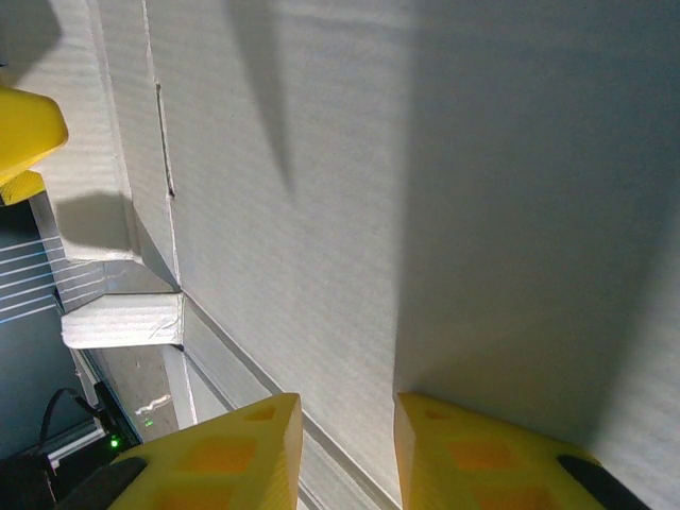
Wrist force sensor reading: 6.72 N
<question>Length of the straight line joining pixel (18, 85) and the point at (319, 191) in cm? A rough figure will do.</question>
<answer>15</answer>
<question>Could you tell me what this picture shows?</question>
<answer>A close view of a pale, cardboard-like surface with folds and a slit, with yellow gripper fingers at the bottom edge and some dark equipment off to the left.</answer>
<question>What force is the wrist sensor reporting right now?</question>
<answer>The wrist force sensor reads 6.72 N.</answer>
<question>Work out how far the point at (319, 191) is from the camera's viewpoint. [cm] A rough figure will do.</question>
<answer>9</answer>
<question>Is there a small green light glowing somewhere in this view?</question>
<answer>Yes, at the lower left.</answer>
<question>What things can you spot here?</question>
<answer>Yellow gripper fingers, pale cardboard-like panels, shadows, thin white lines, dark equipment, a green light</answer>
